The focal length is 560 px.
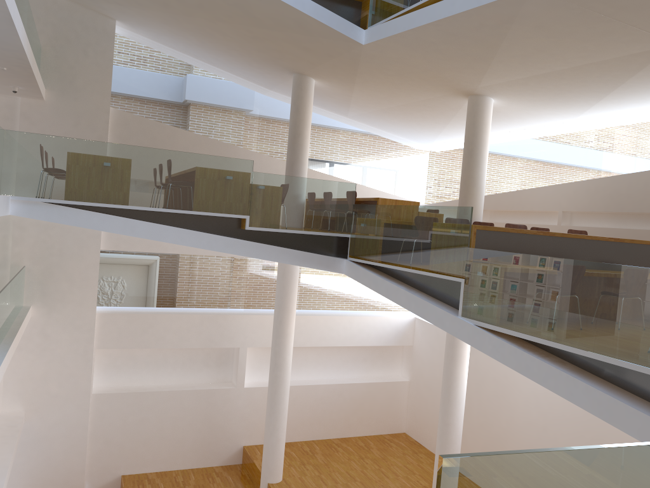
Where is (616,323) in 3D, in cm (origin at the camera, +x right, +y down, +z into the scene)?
(238, 65, 460)

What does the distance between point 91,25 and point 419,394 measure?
35.7ft

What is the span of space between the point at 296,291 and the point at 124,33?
20.6 ft

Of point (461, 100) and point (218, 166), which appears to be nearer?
point (218, 166)

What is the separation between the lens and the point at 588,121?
388 inches

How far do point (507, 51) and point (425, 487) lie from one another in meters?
8.50

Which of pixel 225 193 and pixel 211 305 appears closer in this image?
pixel 225 193

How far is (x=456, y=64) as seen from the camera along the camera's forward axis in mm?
8299

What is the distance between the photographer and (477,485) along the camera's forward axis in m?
1.77

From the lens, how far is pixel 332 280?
13587 mm

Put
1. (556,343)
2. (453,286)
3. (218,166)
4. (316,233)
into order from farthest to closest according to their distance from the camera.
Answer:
(316,233)
(218,166)
(453,286)
(556,343)

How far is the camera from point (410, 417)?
14.2 metres

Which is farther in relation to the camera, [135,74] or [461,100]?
[135,74]

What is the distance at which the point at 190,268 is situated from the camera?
12229 millimetres

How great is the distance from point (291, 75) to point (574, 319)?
778 cm

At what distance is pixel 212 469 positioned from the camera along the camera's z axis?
12.4 metres

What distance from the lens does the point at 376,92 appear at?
1069 centimetres

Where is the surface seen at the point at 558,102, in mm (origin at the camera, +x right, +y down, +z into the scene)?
(3782, -2290, 9126)

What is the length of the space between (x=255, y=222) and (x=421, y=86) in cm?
407

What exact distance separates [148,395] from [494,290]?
8560 mm

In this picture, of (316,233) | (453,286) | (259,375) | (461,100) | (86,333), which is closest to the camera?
(453,286)

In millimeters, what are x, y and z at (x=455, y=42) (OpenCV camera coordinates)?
(1717, -2653, 7409)

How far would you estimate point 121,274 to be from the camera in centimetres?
1168
